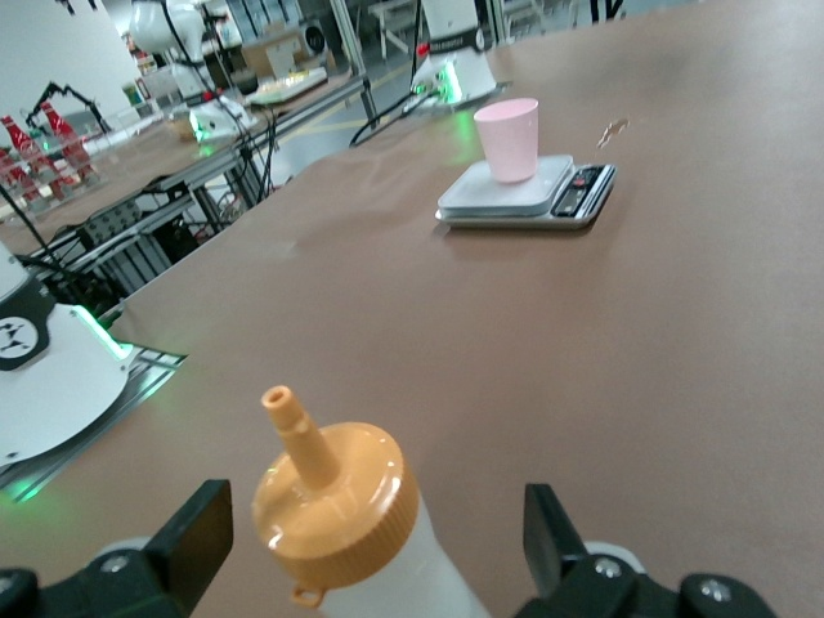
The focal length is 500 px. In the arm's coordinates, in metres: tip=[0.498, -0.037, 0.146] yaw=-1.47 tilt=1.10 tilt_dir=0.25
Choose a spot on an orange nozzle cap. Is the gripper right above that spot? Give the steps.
Orange nozzle cap: at (337, 516)
Spot straight below the gripper: (382, 492)
Error right in the image ≈ -0.009 m
Error up in the image ≈ -0.013 m
Image right, in the arm's axes = (cos(yaw), sin(yaw)) = (cos(-1.47), sin(-1.47)) = (0.101, -0.995)
Image up, in the arm's axes = (-sin(yaw), cos(yaw)) = (0.995, 0.101)
Move = error right × image right + error up × image up = -0.009 × (0.101, -0.995) + (-0.013) × (0.995, 0.101) = (-0.014, 0.008) m
New position = tip + move = (0.498, -0.037) + (-0.014, 0.008) = (0.484, -0.029) m
Length of the move = √((-0.014)² + 0.008²) = 0.016 m
Lined up (within 0.02 m)? 0.016 < 0.02, so yes
